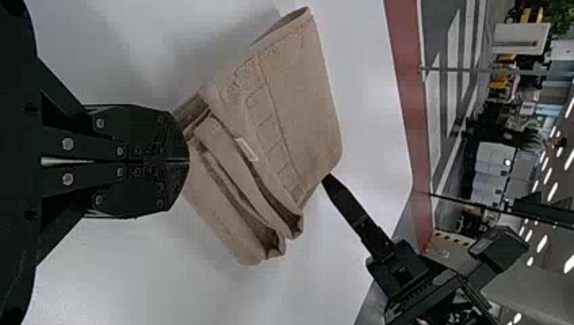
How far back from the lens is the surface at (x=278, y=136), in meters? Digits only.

0.284

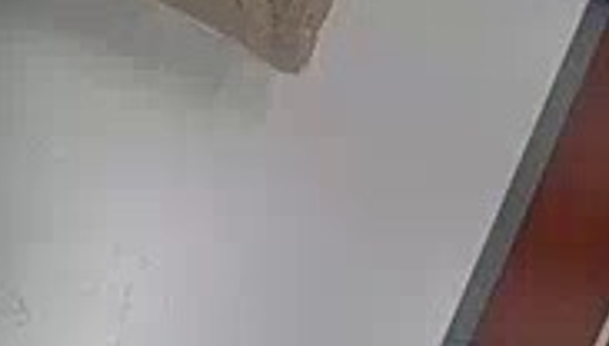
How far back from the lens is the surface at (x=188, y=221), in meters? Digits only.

0.274

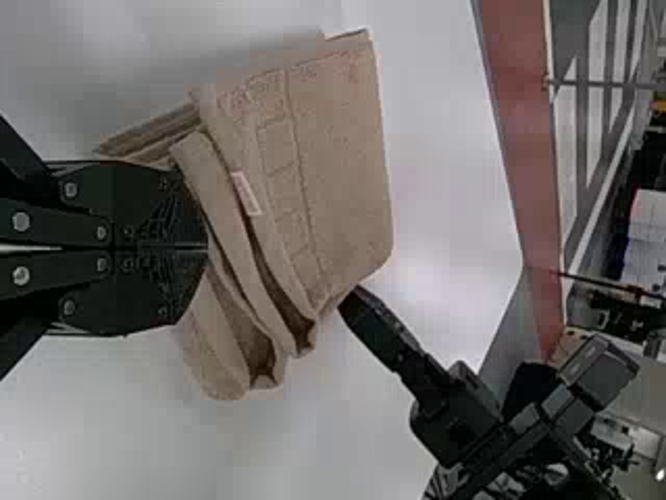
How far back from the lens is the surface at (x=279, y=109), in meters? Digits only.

0.265

